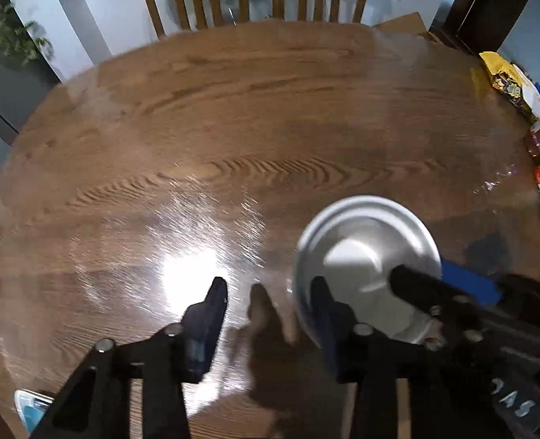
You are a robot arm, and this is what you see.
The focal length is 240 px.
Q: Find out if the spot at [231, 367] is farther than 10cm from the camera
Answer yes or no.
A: yes
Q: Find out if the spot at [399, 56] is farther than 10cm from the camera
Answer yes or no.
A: yes
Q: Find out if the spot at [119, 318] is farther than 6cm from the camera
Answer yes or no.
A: yes
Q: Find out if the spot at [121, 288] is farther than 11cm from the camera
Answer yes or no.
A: yes
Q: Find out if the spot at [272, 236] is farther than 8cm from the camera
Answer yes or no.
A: yes
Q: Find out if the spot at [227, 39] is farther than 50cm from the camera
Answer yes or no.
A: no
